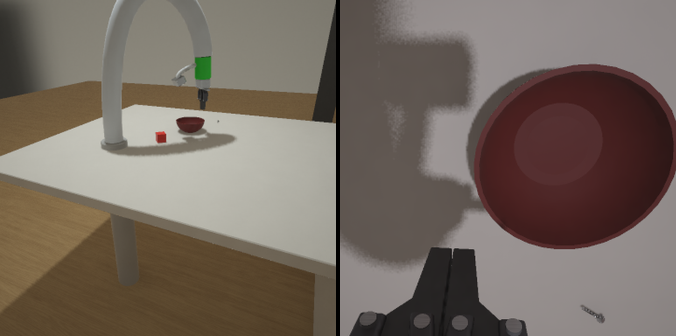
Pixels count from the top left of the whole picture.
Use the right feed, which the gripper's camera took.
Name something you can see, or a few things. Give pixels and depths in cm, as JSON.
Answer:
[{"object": "bowl", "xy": [576, 156], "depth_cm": 19.9}, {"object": "bolt", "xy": [598, 316], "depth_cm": 26.4}]

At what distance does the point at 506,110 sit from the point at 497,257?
5.15 inches

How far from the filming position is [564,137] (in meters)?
0.193

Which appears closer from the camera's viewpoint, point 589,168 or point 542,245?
point 542,245

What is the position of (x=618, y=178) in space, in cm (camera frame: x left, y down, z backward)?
(-7.1, 0.7, -19.4)

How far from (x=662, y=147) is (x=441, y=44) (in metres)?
0.140

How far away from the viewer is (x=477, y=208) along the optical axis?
0.707 feet

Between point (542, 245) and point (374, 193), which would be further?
point (374, 193)

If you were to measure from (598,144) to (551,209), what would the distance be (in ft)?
0.176

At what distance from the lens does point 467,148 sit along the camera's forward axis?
0.195 meters

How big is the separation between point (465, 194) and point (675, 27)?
166 mm

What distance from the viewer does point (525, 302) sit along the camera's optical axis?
258 mm

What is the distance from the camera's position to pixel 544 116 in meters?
0.186

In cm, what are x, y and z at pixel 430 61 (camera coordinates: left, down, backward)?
(4.9, -6.6, -17.0)

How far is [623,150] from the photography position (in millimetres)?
189

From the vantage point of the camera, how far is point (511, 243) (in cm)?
23.1

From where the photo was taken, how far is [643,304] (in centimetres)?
26.6
